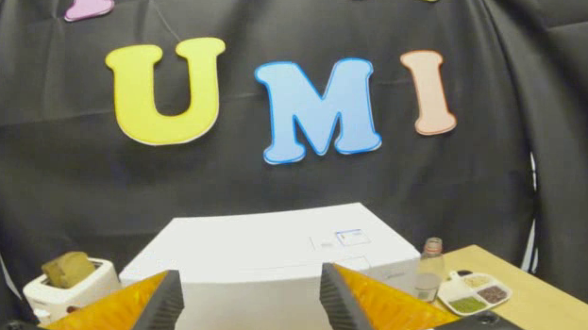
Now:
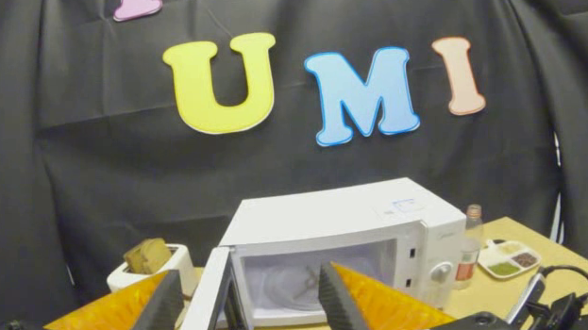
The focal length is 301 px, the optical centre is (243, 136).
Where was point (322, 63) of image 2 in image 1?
[275, 73]
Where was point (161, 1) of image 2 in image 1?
[114, 1]
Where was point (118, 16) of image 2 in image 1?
[69, 16]
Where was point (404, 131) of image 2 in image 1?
[363, 151]
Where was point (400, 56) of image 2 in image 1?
[363, 68]
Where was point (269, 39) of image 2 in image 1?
[219, 45]
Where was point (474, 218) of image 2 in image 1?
[432, 252]
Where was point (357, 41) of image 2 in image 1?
[316, 51]
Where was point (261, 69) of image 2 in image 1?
[207, 77]
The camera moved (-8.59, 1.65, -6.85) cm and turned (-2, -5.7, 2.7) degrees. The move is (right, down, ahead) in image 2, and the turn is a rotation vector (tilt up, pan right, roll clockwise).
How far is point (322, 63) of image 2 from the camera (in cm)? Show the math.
Match in image 1: (275, 73)
Lens distortion: too large to triangulate
Depth by eye ≈ 93.3 cm
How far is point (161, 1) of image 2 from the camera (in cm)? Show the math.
Match in image 1: (114, 1)
Lens distortion: too large to triangulate
Depth by eye ≈ 98.3 cm
